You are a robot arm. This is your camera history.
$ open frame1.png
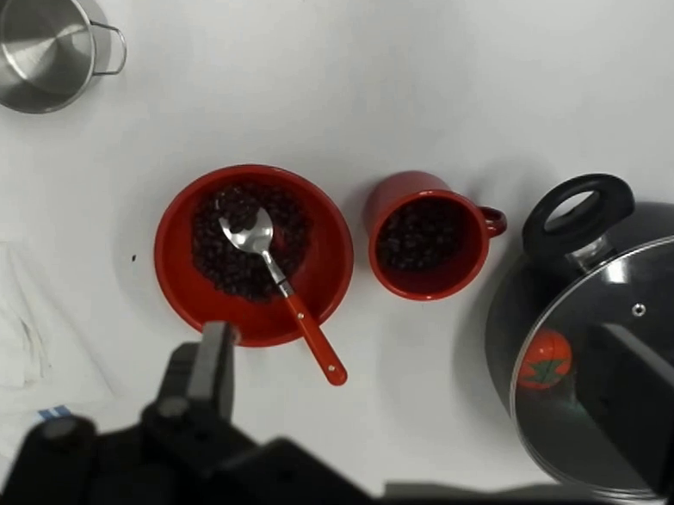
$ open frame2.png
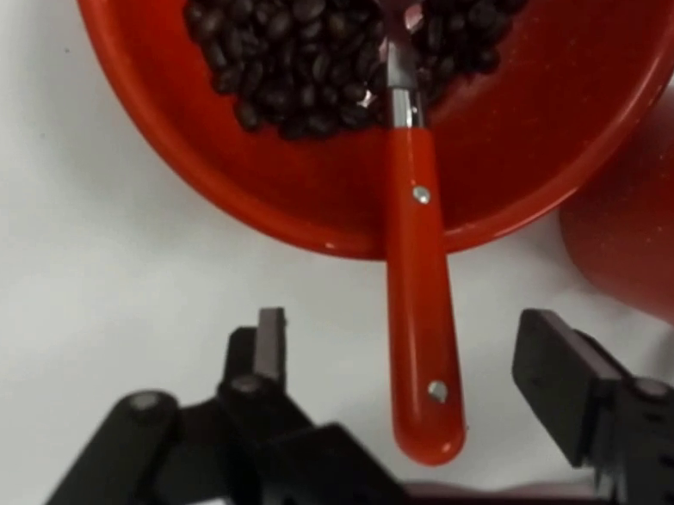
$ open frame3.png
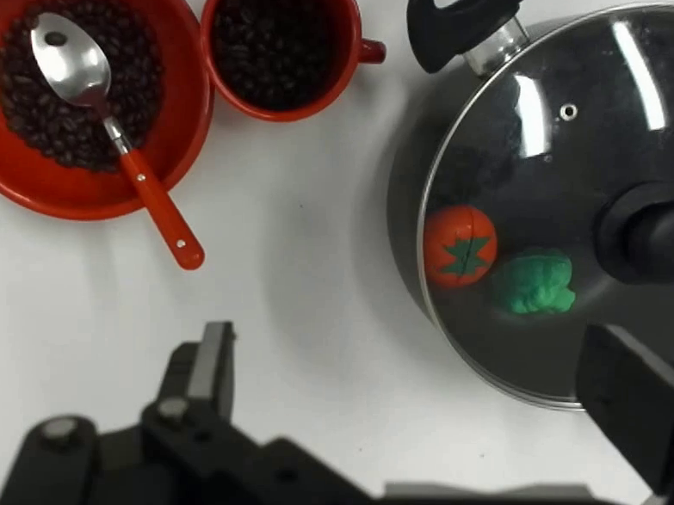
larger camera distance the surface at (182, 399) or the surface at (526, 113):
surface at (526, 113)
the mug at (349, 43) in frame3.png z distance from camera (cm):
36.5
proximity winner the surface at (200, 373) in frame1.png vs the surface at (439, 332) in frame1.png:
surface at (200, 373) in frame1.png
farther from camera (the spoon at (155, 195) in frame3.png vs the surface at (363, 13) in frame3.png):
surface at (363, 13) in frame3.png
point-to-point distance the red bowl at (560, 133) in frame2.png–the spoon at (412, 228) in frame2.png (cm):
6.3
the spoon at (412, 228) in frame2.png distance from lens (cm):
15.7
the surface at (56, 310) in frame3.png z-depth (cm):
45.4
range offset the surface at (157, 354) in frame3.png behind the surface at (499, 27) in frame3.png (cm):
12.1
